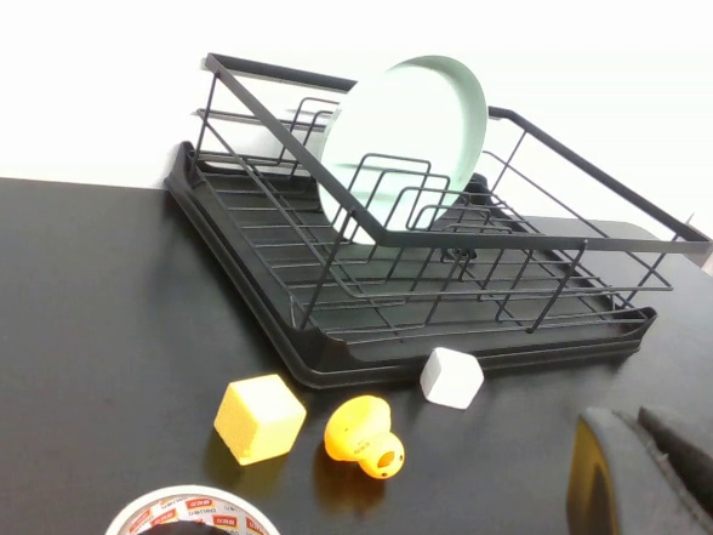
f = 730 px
Which is further into the scene, the surface at (589, 493) or the plate at (417, 126)? Answer: the plate at (417, 126)
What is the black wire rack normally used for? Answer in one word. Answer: Drying
what depth is the surface at (444, 354) at
Answer in cm. A rough figure will do. Write numbers in words. Answer: fifty-six centimetres
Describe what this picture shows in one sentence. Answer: A pale green plate stands in a black wire rack on a dark table, with a yellow cube, a white cube, a small rounded yellow object and part of a roll of tape in front of it.
What's the range from the camera to the rack at (446, 292), in cm? A rough figure will do. Write numbers in words. Answer: sixty-five centimetres
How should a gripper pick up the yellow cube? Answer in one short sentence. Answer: Grip it gently by two opposite sides and lift it straight up.
